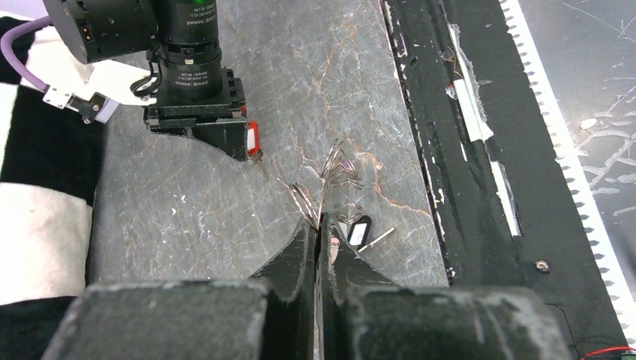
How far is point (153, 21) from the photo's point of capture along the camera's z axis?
24.1 centimetres

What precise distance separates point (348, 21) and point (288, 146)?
0.579 feet

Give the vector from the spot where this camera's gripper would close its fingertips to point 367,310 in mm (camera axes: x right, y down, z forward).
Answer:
(6, -6, -117)

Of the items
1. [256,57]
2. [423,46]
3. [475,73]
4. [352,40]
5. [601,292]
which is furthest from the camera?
[256,57]

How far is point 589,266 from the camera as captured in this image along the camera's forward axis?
26.2cm

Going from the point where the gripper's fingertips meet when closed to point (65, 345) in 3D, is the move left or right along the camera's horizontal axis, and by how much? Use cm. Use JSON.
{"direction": "left", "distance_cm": 2.2}

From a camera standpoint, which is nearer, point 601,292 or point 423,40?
point 601,292

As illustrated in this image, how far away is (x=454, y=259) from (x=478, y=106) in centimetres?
15.4

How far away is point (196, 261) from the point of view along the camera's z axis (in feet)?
1.43

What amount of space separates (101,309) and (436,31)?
0.40 meters

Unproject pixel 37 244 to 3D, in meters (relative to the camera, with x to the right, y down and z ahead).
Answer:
(-0.378, 0.084, 0.424)

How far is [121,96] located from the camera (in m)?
0.30

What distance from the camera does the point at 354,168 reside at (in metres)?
0.37

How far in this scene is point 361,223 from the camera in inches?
13.61

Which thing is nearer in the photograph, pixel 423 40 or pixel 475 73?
pixel 475 73

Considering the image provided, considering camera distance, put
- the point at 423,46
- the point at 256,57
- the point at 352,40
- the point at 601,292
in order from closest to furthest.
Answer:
the point at 601,292
the point at 423,46
the point at 352,40
the point at 256,57

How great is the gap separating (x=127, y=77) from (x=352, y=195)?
0.837ft

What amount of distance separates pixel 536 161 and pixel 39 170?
2.016 feet

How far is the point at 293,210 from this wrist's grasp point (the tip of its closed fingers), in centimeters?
24.4

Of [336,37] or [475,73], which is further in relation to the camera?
[336,37]

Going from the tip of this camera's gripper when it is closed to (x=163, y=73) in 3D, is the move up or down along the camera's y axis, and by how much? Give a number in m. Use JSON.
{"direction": "up", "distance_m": 0.119}

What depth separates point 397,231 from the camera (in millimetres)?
335

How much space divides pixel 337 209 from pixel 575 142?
0.23 m

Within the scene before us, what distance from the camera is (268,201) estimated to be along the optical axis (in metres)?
0.41

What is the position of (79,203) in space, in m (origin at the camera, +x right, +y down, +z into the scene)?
(-0.375, 0.035, 0.494)

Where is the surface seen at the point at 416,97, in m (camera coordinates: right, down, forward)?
(0.102, -0.091, 0.354)

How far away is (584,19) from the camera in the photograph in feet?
0.98
